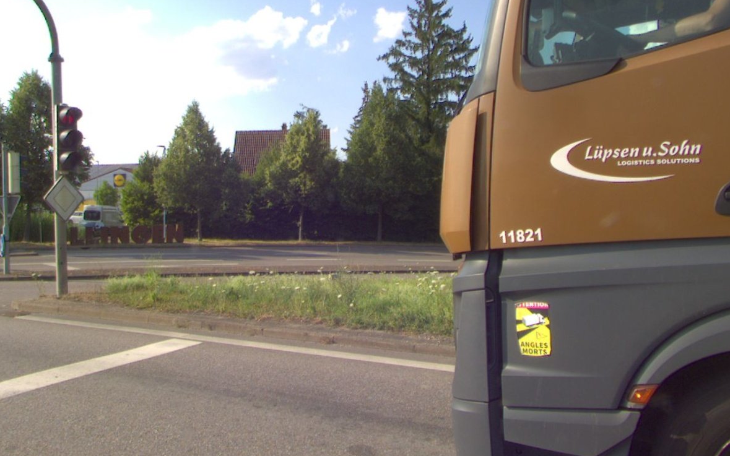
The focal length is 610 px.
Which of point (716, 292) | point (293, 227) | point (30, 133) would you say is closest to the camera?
point (716, 292)

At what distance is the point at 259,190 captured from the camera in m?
42.7

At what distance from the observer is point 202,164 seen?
35.1 m

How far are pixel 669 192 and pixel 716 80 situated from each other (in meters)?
0.43

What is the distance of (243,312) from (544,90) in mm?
6462

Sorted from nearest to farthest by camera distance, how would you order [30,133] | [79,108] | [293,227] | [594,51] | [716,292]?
[716,292] < [594,51] < [79,108] < [30,133] < [293,227]

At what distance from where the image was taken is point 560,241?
272 cm

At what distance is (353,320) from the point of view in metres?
7.81

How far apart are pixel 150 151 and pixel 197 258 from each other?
64.0 ft

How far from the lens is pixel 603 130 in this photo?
2623mm

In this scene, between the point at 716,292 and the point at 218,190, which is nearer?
the point at 716,292

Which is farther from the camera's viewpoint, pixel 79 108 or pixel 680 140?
pixel 79 108

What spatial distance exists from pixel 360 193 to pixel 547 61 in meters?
37.0

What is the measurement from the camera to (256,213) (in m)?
41.9

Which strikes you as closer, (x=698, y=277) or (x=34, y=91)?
(x=698, y=277)

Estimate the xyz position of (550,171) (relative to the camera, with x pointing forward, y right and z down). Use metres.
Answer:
(2.74, 0.78, -0.24)

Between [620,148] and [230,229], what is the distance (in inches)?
1584

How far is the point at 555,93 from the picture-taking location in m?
2.72

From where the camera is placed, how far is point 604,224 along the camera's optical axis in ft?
8.73

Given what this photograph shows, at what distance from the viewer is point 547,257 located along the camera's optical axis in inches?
109

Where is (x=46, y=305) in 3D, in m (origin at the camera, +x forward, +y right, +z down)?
(9.46, -5.29, 1.25)

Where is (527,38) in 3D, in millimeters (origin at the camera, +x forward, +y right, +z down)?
(2723, 680, -784)

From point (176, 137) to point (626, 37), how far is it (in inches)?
1410
